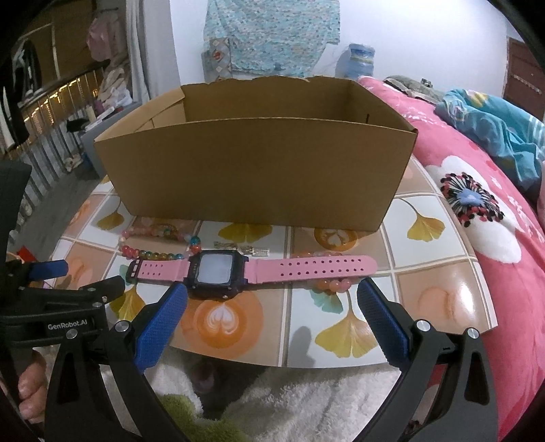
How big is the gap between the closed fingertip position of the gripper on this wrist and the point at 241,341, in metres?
0.055

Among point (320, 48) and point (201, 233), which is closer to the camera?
point (201, 233)

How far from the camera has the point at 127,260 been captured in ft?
0.671

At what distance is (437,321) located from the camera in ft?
0.392

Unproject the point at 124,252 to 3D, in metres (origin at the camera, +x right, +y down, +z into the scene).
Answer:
(-0.175, 0.032, 0.206)

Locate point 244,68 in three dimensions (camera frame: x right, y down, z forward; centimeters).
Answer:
(-25.4, -158.0, 166.5)

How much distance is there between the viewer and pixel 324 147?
13.9 cm

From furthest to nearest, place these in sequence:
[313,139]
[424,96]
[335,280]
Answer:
[424,96]
[335,280]
[313,139]

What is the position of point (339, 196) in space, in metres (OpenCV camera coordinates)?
(0.059, -0.025, 0.171)

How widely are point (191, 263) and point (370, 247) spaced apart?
16.9cm

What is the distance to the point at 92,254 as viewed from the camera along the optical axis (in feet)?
0.693

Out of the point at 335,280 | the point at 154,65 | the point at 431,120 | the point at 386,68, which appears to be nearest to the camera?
the point at 335,280

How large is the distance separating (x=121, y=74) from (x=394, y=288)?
2.248 metres

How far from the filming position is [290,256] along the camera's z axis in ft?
0.609

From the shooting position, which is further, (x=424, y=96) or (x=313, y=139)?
(x=424, y=96)

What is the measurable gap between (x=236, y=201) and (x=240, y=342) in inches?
4.95

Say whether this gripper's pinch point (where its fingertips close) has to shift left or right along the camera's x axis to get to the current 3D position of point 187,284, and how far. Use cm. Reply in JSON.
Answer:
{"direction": "left", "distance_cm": 7.3}

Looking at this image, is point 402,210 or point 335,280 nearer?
point 335,280

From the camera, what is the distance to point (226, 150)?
15.5cm

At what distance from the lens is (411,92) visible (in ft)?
1.746

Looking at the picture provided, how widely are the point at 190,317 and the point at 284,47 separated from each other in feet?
7.278

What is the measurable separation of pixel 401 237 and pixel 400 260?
0.094 feet

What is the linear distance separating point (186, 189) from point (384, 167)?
180mm

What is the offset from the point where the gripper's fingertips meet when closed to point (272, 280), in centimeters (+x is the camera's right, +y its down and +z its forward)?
(0.1, 0.8, 3.4)

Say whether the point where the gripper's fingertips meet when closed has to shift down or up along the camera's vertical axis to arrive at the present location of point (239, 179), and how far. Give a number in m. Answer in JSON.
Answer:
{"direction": "up", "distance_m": 0.076}

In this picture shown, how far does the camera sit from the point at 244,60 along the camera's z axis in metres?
1.601

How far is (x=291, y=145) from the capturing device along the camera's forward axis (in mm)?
143
